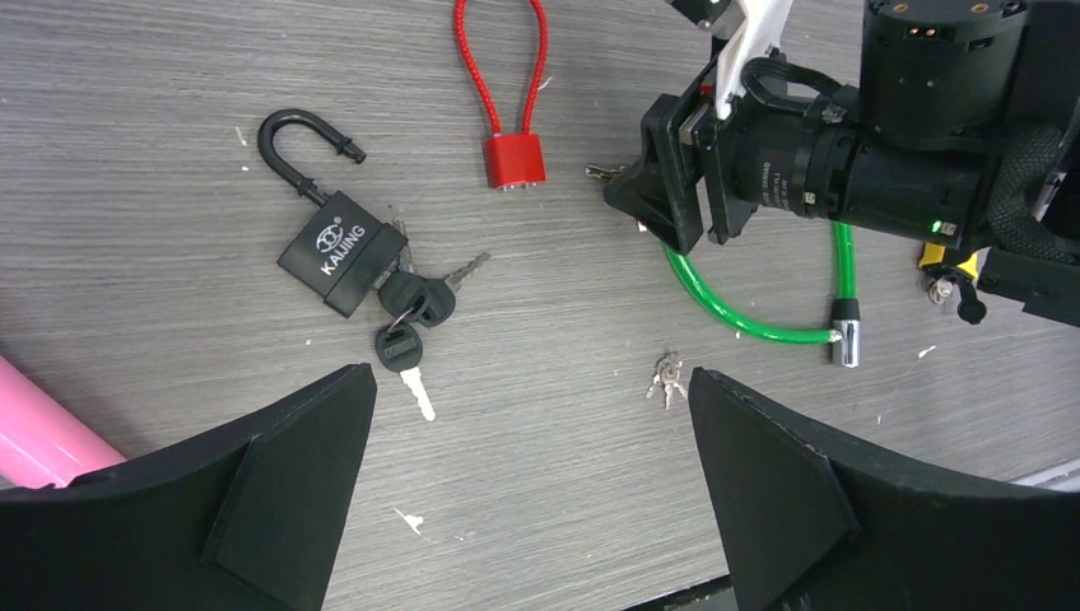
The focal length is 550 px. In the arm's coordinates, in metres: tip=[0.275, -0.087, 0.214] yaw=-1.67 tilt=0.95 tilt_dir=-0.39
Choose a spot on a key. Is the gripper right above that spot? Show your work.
Key: pixel (399, 346)
Where the gripper would land: (408, 343)
Gap right in the picture: about -0.006 m
Gap up in the picture: about -0.003 m
Picture right, in the arm's axes = (cos(yaw), sin(yaw)) = (cos(-1.67), sin(-1.67)) = (-0.099, -0.995)
Picture up, in the arm's axes = (-sin(yaw), cos(yaw)) = (0.995, -0.099)
Move = gap right * picture right + gap up * picture up = -0.006 * (-0.099, -0.995) + (-0.003) * (0.995, -0.099) = (-0.002, 0.006) m
Target = tip + move = (0.275, -0.087) + (-0.002, 0.006) = (0.273, -0.081) m
Distance to move = sqrt((-0.002)^2 + 0.006^2) = 0.006 m
Lined up (within 0.02 m)? 0.006 < 0.02, so yes
